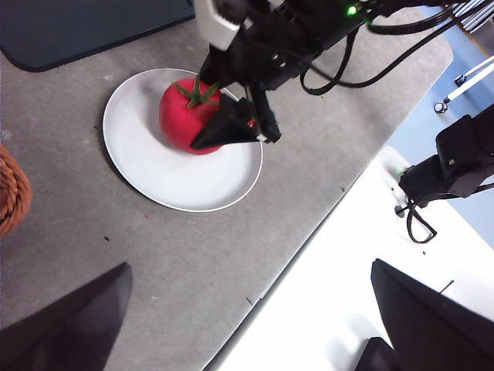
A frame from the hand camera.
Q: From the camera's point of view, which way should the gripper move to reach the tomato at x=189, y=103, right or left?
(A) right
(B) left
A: (B)
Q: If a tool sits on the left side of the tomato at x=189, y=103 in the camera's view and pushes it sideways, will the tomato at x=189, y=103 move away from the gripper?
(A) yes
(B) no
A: (B)
